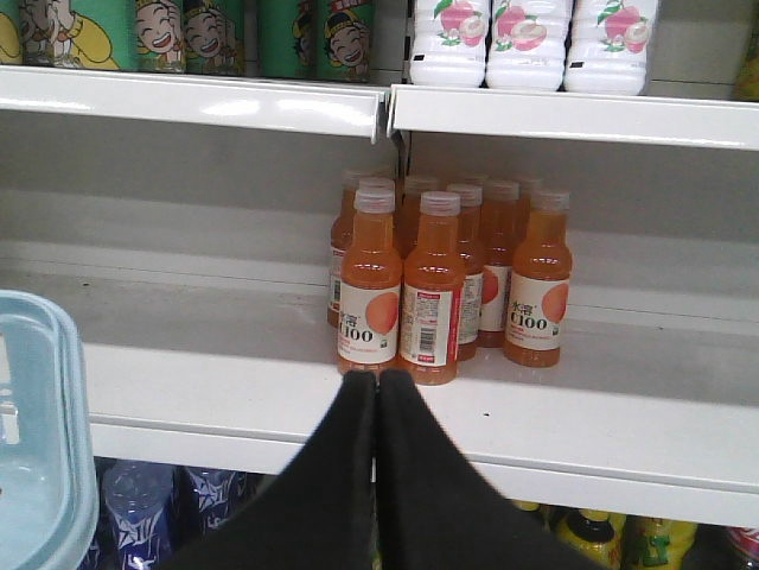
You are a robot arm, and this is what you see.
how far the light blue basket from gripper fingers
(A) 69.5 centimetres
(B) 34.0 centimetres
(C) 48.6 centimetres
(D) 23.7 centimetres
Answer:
D
